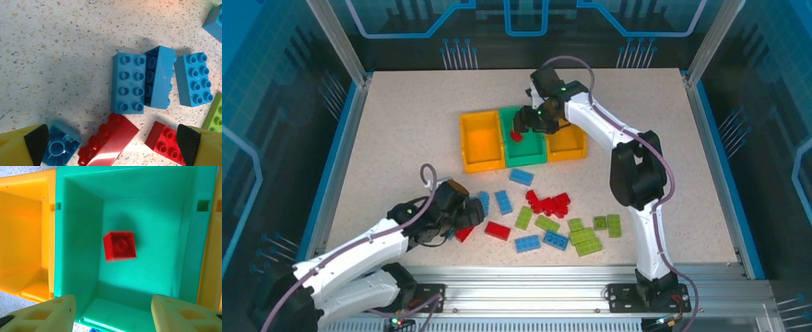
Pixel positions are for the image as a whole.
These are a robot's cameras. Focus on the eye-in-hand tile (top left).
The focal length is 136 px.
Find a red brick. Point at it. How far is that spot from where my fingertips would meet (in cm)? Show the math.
Where the fingertips would meet: at (112, 132), depth: about 9.3 cm
Red brick: at (109, 141), depth: about 12.3 cm
Ahead = object depth - fingertip depth = 12.3 - 9.3 = 3.0 cm
Right of the fingertips: about -0.3 cm
Down from the fingertips: about 2.0 cm
Total distance = sqrt(ahead^2 + right^2 + down^2) = sqrt(3.0^2 + (-0.3)^2 + 2.0^2) = 3.6 cm
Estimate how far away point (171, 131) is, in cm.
15.1
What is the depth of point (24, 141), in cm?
7.0
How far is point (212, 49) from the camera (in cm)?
19.1
